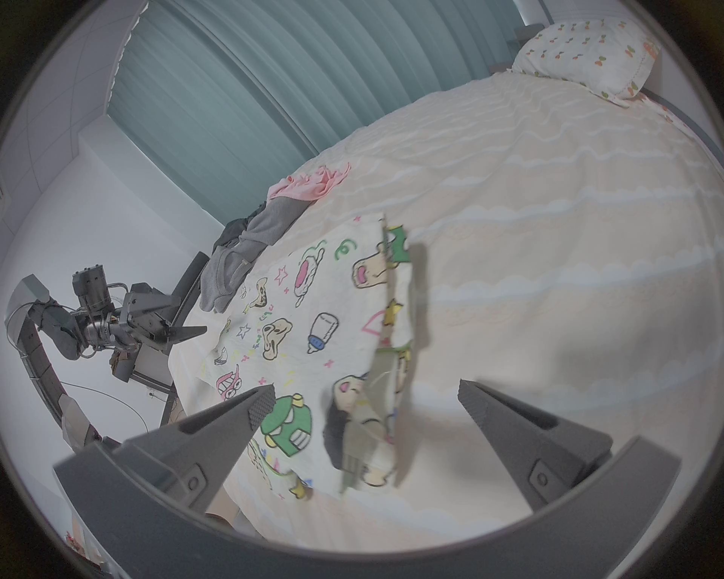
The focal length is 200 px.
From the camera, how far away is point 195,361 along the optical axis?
0.390 metres

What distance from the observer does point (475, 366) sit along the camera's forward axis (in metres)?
0.106

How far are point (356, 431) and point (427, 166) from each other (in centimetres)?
33.2

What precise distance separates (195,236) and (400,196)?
2619 mm

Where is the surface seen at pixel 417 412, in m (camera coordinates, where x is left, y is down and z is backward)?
(-0.036, 0.079, -0.110)

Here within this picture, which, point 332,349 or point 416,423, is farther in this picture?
point 332,349

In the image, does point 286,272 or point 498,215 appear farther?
point 286,272

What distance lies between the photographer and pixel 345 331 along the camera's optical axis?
0.463 ft

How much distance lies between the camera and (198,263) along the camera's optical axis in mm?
1832

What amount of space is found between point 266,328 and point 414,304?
0.156 metres

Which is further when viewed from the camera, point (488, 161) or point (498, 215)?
point (488, 161)

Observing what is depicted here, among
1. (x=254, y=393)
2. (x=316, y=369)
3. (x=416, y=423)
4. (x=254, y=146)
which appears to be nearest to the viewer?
(x=254, y=393)

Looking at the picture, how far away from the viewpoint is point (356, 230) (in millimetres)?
162

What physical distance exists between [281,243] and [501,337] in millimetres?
447

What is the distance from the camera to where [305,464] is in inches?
3.64

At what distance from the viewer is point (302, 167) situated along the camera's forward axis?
3.711ft

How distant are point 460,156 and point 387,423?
332 mm

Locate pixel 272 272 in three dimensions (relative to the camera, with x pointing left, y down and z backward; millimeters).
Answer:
(113, -22, -236)

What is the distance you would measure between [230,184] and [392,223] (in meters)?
2.179

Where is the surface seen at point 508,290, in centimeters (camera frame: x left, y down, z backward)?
(-10.3, 0.0, -11.6)

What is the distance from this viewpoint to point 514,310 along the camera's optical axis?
10.8cm

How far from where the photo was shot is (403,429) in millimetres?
108

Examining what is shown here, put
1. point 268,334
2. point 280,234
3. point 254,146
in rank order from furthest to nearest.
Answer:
point 254,146 → point 280,234 → point 268,334
